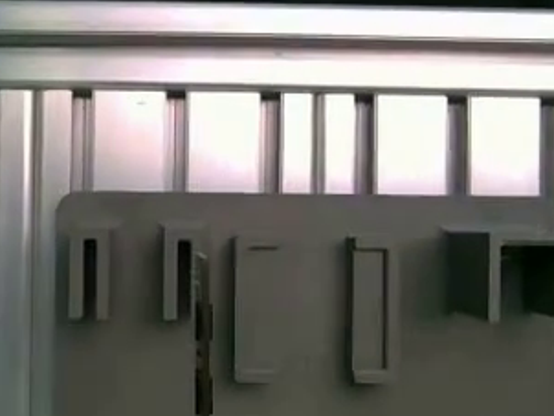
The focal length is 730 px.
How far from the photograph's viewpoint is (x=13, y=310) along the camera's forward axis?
11.35 inches

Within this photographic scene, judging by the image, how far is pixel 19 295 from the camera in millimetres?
289

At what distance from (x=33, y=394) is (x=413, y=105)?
199mm

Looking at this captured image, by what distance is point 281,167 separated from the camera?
30.8 centimetres

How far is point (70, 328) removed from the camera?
0.287 metres

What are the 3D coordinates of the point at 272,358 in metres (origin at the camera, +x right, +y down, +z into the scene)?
(-0.002, 0.059, 0.290)

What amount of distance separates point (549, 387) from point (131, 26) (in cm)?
22.8

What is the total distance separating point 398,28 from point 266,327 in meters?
0.136

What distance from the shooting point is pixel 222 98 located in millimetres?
305

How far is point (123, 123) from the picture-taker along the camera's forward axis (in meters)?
0.297

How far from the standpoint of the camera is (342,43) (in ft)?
1.029

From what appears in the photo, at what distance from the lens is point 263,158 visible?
0.308 metres

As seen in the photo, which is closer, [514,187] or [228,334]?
[228,334]

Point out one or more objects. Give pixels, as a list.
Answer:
- ram (200,356)

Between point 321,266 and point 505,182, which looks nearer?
point 321,266

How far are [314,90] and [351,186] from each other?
43 millimetres

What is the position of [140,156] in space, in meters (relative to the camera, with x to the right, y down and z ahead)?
(-0.057, -0.021, 0.298)
